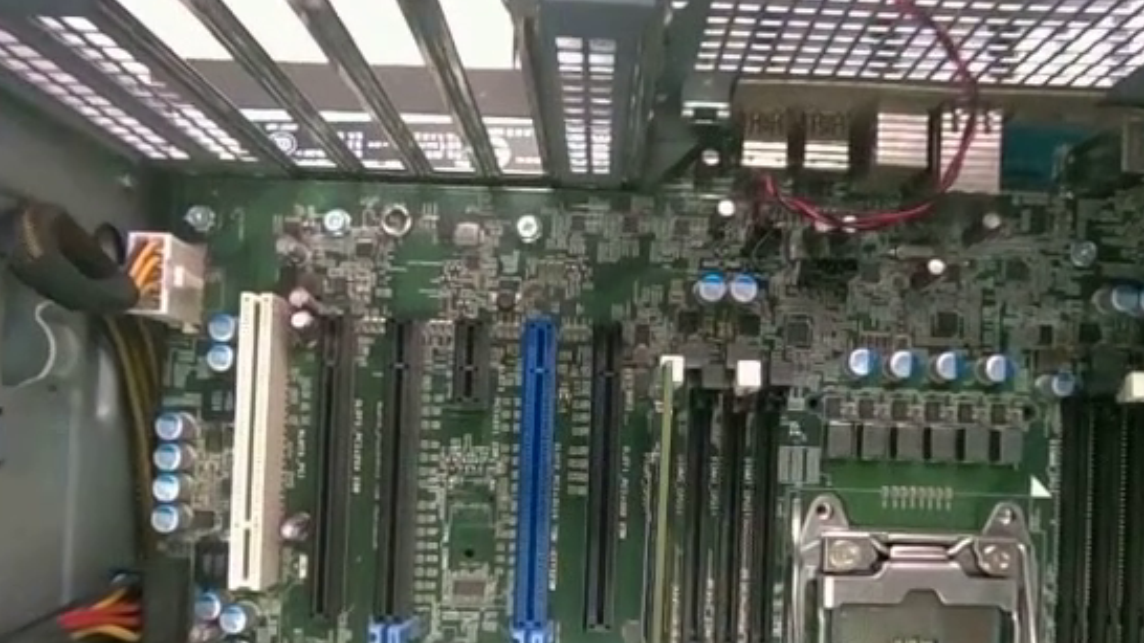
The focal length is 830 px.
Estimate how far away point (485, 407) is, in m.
0.249
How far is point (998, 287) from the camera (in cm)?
25.2
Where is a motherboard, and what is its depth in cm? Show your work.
Pixel: (529, 455)
Opposite edges: (164, 539), (1130, 535)
Size in the image = √((1130 − 164)² + (539 − 535)²) = 966 px
Physical size ≈ 29.4 cm
Depth = focal length × physical size / size in the image = 830 × 29.4 / 966 = 25.3 cm
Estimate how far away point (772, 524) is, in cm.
24.8
